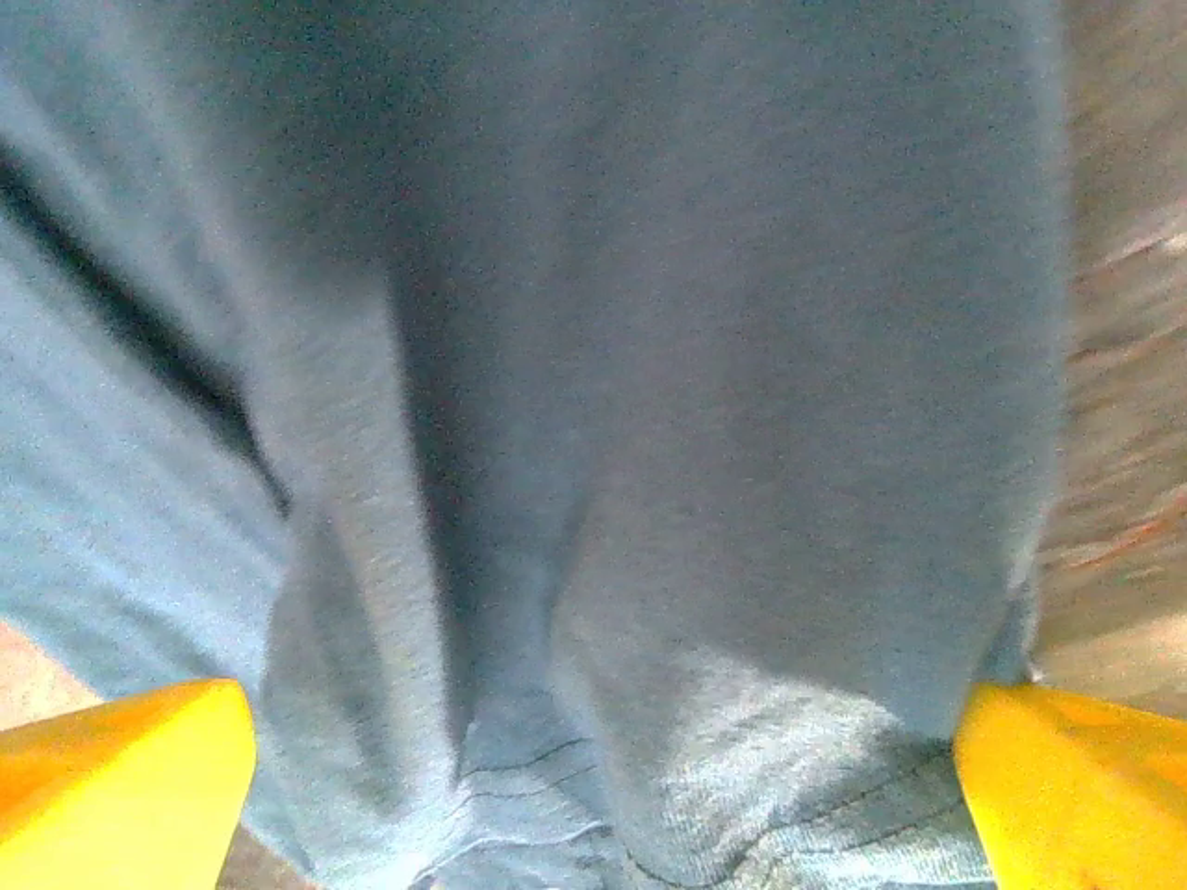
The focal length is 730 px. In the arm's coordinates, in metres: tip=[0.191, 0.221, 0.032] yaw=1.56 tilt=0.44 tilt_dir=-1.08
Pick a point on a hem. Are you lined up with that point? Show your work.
Hem: at (857, 827)
Spot straight below the gripper: (620, 675)
Gap right in the image ≈ 0.035 m
Gap up in the image ≈ -0.024 m
Image right, in the arm's axes = (cos(yaw), sin(yaw)) = (cos(1.56), sin(1.56)) = (0.011, 1.000)
Image up, in the arm's axes = (-sin(yaw), cos(yaw)) = (-1.000, 0.011)
Move = gap right × image right + gap up × image up = 0.035 × (0.011, 1.000) + (-0.024) × (-1.000, 0.011) = (0.024, 0.035) m
New position = tip + move = (0.191, 0.221) + (0.024, 0.035) = (0.215, 0.256) m
Length of the move = √(0.024² + 0.035²) = 0.042 m
Lined up (within 0.02 m)? 0.042 ≥ 0.02, so no
